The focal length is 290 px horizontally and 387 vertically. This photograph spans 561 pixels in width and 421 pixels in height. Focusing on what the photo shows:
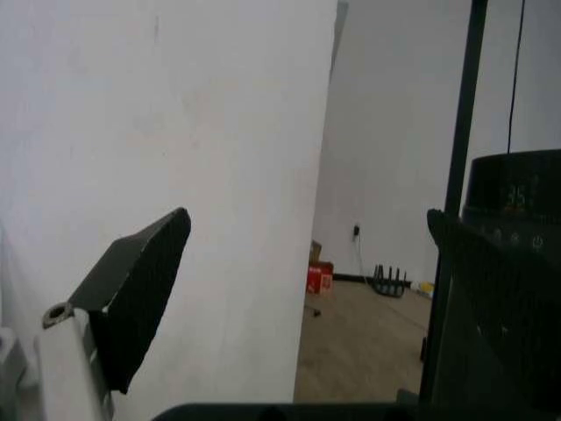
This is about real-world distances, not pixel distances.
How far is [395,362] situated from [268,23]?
1371mm

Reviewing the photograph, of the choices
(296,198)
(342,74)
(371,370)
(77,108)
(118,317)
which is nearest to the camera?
(118,317)

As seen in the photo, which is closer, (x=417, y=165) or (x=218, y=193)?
(x=218, y=193)

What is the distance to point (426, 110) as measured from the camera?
255.3 centimetres

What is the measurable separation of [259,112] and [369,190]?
7.612ft

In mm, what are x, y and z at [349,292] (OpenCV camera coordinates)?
(612, 496, 2351)

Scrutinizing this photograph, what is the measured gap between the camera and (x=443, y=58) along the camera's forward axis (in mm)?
2539

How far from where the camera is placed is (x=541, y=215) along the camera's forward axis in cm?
26.6

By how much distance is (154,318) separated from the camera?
0.092 m

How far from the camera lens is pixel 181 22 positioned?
0.360 m

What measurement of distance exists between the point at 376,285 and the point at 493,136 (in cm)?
140.3

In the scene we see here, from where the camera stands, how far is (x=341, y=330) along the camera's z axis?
1639 millimetres

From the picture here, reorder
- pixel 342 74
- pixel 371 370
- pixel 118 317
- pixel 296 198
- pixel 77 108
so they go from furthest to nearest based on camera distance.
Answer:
1. pixel 342 74
2. pixel 371 370
3. pixel 296 198
4. pixel 77 108
5. pixel 118 317

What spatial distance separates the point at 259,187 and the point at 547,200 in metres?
0.314

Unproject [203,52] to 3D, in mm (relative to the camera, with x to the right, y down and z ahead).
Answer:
(-94, -158, 370)

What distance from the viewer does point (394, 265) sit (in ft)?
8.539

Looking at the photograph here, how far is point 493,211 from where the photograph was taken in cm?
31.9

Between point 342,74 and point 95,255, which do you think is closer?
point 95,255

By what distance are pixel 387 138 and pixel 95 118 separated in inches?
100.27

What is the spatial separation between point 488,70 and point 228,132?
2838mm

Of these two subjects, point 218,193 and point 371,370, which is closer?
point 218,193

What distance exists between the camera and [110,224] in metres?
0.351

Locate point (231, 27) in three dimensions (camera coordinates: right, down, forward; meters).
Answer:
(-0.059, -0.186, 0.378)
